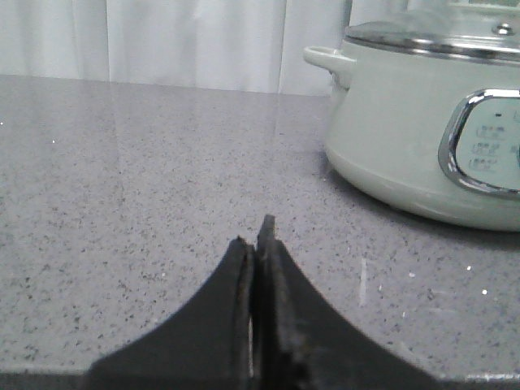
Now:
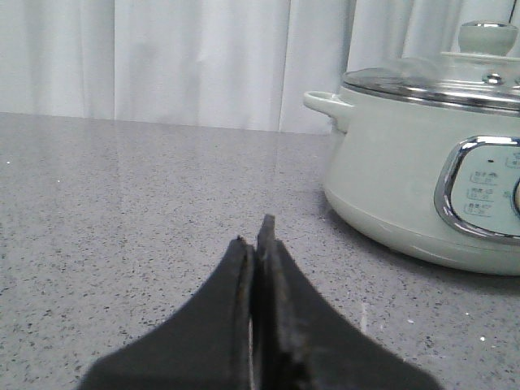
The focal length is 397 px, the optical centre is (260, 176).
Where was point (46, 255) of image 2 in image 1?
[43, 213]
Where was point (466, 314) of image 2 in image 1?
[468, 268]
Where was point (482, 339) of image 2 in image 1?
[484, 292]
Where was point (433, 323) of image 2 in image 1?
[434, 277]
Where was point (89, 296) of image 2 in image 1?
[87, 252]
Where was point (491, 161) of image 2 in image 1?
[498, 115]
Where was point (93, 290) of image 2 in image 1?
[91, 246]
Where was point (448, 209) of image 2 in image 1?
[453, 165]
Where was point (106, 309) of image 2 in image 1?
[105, 264]
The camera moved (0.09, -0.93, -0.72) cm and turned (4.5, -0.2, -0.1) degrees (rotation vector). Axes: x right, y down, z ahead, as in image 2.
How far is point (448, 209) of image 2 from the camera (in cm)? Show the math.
In image 1: (453, 165)
Lens distortion: small
Without the rotation = (453, 165) rotated by (-4.5, 0.2, 0.1) degrees = (455, 197)
Shift in y = 197 - 209 = -12 px
Pixels from centre = 197 - 176 = 21 px
Depth = (focal length * move down - pixels from centre * move ahead) / shift = (397 * (-0.93) - 21 * (-0.72)) / (-12) = (-369.21 - (-15.12)) / (-12) = -354.09 / (-12) = 29.5 cm
